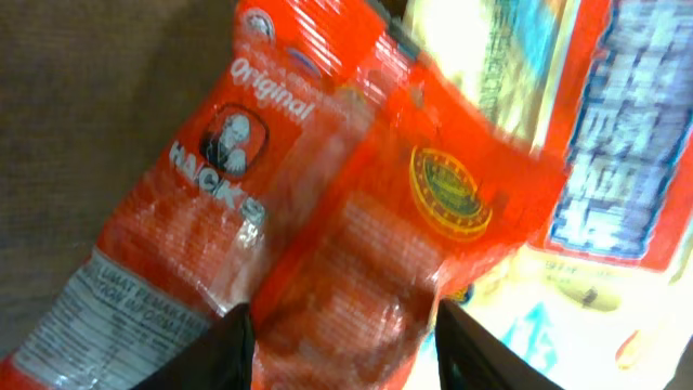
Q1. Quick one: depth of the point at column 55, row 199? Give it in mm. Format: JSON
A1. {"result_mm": 106}

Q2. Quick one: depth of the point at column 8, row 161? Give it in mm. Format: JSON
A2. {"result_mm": 103}

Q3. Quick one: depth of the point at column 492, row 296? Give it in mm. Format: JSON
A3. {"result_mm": 118}

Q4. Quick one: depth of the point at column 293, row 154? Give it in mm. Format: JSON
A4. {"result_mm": 97}

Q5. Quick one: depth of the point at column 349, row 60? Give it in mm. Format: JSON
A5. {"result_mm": 104}

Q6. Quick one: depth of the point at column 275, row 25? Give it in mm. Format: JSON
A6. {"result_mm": 98}

